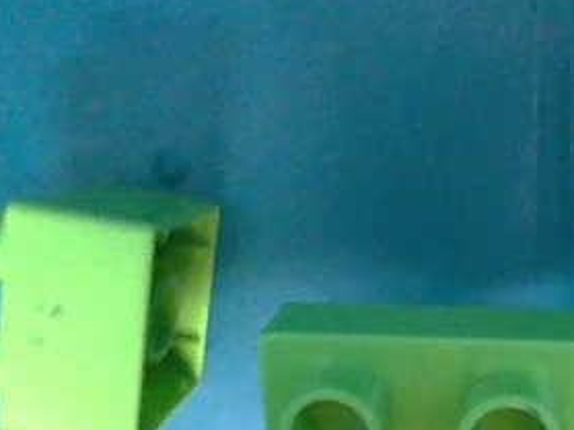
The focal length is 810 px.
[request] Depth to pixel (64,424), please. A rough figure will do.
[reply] Pixel (64,424) sits about 11 centimeters away.
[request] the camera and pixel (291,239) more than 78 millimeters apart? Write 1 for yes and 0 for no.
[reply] 1
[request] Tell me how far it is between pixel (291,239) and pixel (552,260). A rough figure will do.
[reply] Best guess: 4 centimeters.
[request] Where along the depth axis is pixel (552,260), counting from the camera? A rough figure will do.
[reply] Approximately 12 centimeters.
